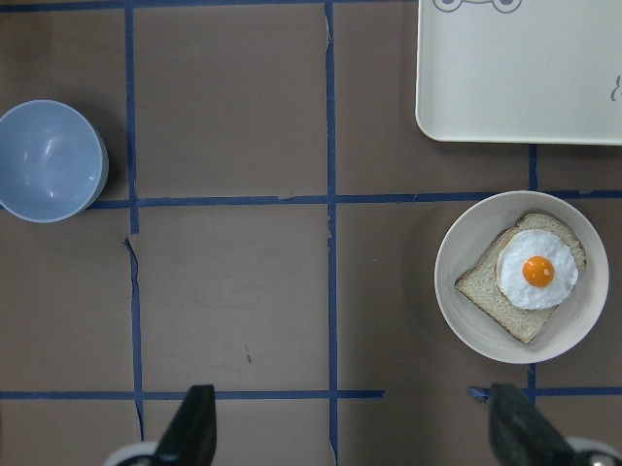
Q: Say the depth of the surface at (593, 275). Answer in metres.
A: 0.521 metres.
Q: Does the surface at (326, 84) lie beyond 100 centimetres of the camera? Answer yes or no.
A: No.
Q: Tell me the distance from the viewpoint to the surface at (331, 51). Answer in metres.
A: 0.535 metres.
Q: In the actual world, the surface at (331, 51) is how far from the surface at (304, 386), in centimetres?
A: 40.4 centimetres.
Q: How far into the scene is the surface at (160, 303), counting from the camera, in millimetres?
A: 549 millimetres.
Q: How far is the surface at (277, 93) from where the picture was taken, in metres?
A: 0.538 metres.
